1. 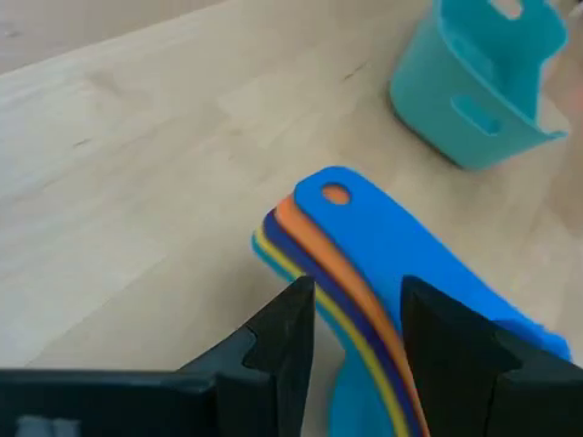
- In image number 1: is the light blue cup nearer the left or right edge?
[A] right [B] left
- [A]
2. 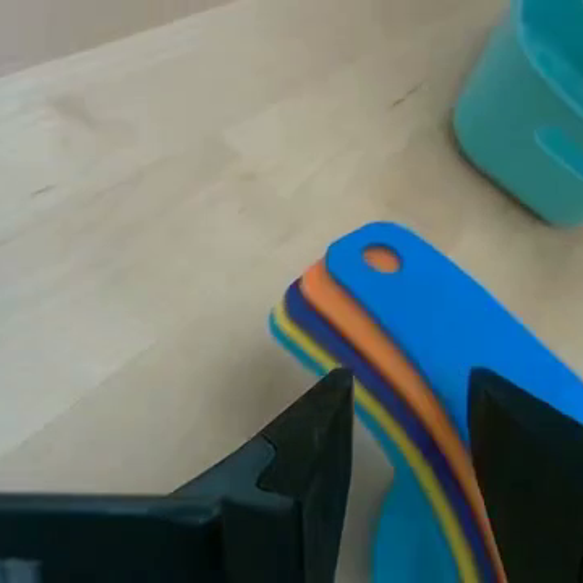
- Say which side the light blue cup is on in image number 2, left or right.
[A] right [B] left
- [A]
